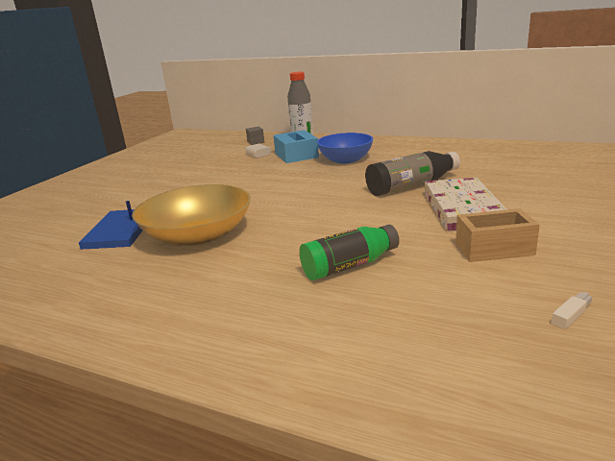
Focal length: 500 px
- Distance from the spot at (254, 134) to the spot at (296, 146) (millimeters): 182mm
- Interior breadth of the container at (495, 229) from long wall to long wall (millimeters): 32mm
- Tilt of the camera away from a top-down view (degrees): 65°
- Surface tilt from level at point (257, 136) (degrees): 90°
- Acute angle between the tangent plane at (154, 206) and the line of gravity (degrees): 29°
